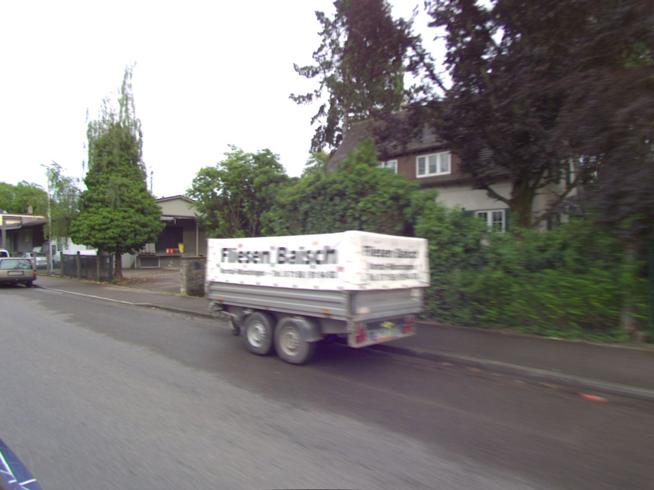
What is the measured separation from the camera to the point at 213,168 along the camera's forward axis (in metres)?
15.1

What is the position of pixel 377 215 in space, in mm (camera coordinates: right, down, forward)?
(1140, -640, 9266)

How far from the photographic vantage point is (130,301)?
13860 mm

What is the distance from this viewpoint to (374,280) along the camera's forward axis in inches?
200

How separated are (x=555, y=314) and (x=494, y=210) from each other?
10.6 m

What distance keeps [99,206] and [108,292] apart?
467 cm

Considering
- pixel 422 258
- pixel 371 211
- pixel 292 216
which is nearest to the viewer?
pixel 422 258

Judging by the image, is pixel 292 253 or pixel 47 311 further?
pixel 47 311

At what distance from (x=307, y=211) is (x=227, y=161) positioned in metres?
5.82

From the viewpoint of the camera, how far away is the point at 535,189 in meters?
12.8

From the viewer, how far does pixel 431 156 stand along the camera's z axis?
18.7 meters

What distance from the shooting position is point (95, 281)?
2149cm

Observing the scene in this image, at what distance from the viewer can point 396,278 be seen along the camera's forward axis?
18.1ft

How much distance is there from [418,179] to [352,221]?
1760 mm

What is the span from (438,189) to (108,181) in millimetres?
17205

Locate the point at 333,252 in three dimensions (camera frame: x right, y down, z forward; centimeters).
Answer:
(8, 10, 512)

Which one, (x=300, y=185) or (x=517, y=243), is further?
(x=300, y=185)

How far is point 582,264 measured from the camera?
685 centimetres

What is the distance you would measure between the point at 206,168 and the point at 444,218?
32.4ft

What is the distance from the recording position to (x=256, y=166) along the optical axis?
15218mm

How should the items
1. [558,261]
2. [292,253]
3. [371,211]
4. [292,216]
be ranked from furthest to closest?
1. [292,216]
2. [371,211]
3. [558,261]
4. [292,253]

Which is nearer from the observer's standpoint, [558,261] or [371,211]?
[558,261]

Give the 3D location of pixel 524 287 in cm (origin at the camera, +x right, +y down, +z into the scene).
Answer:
(339, 72, 708)
